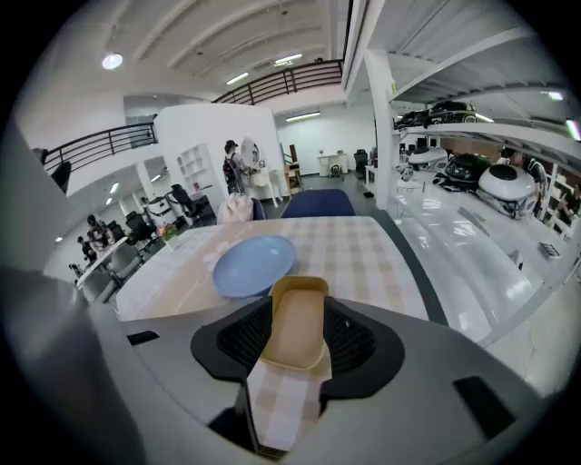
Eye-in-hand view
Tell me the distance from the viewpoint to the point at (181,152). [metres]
2.840 m.
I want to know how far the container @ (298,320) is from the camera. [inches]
9.0 in.
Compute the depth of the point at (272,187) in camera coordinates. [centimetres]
285.0 cm.
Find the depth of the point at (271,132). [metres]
2.533 m.
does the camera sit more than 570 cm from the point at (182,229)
No.
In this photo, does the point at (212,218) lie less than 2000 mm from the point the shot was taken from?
No.
